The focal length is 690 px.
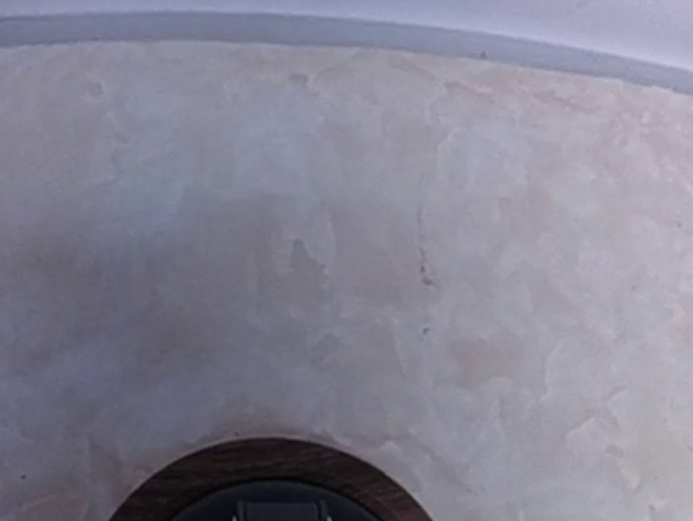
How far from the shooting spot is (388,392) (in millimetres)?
182

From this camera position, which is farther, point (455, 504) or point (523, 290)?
point (523, 290)

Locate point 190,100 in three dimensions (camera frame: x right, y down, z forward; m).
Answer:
(-0.050, -0.053, 0.219)

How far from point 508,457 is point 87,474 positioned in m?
0.110

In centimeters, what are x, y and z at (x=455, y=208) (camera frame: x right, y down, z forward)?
(3.4, -1.6, 21.6)

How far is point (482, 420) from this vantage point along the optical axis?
0.183 m

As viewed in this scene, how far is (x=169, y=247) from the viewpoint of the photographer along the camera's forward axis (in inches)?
7.52

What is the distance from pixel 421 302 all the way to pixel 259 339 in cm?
4.8

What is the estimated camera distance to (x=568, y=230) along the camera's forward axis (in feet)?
0.724

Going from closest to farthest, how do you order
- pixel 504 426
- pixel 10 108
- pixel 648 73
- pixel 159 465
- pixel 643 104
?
pixel 159 465, pixel 504 426, pixel 10 108, pixel 643 104, pixel 648 73

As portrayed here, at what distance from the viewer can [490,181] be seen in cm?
22.4

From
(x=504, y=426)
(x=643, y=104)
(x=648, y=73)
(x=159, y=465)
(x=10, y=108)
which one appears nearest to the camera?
(x=159, y=465)

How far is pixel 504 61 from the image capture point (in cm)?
25.8

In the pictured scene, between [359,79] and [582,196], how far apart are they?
0.283ft

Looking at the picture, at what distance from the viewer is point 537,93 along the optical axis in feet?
0.820

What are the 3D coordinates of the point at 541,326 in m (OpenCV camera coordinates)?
(0.058, 0.019, 0.201)

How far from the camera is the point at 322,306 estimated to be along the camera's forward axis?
0.626ft

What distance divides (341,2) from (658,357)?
0.592 ft

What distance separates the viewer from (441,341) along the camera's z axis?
19.2 cm

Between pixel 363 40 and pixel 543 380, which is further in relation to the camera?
pixel 363 40

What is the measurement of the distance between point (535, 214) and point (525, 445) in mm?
78

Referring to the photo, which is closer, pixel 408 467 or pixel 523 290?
pixel 408 467
